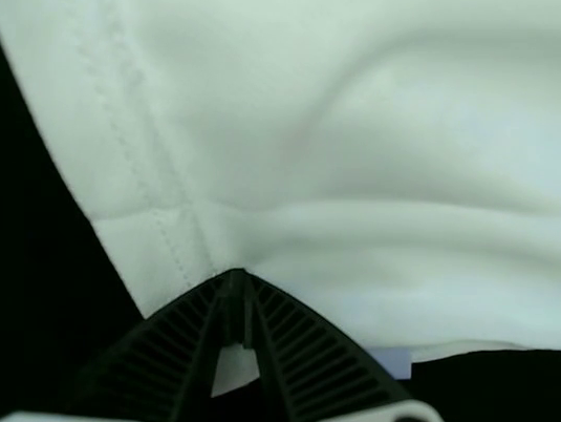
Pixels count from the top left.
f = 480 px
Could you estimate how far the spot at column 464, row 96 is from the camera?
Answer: The z-distance from the camera to the spot at column 464, row 96 is 0.132 meters.
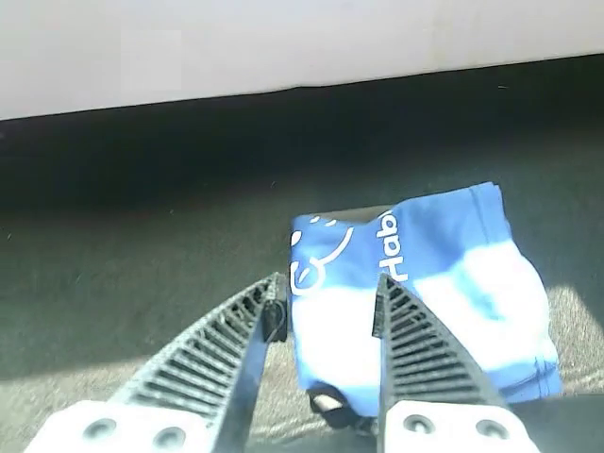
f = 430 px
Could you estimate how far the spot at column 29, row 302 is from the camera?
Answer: The z-distance from the camera to the spot at column 29, row 302 is 0.357 meters.
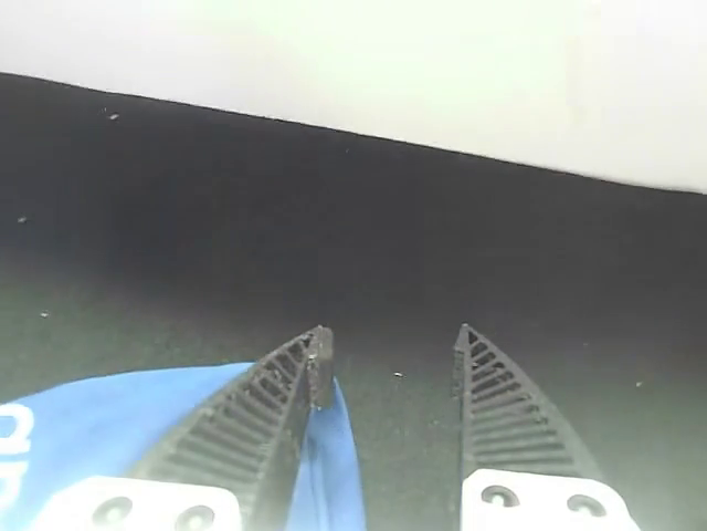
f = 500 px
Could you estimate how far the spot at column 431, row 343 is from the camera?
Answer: The z-distance from the camera to the spot at column 431, row 343 is 0.208 meters.
